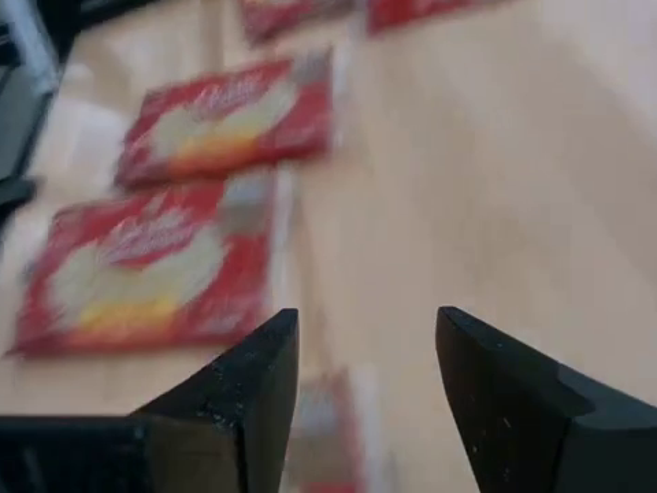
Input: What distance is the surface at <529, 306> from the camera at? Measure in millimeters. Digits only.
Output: 192
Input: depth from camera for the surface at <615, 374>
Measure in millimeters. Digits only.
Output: 169
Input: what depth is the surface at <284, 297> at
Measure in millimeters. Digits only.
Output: 230
